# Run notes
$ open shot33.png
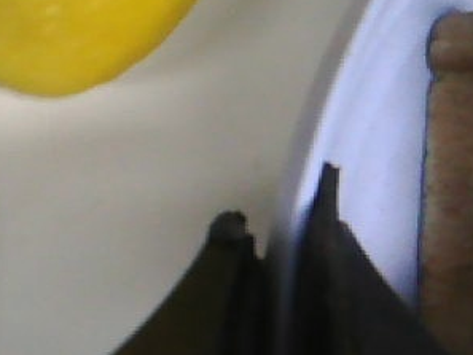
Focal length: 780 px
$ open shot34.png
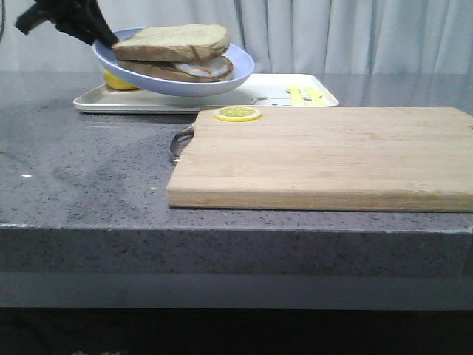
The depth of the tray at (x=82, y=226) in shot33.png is 20.3 cm.
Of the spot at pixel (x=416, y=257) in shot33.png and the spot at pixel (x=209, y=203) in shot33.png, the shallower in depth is the spot at pixel (x=416, y=257) in shot33.png.
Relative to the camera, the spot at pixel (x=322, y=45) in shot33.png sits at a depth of 24.1 cm.
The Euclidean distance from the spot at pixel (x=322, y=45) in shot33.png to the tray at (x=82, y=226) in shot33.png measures 9.3 cm.
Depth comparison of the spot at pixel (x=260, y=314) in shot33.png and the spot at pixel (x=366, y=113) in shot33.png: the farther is the spot at pixel (x=366, y=113) in shot33.png.
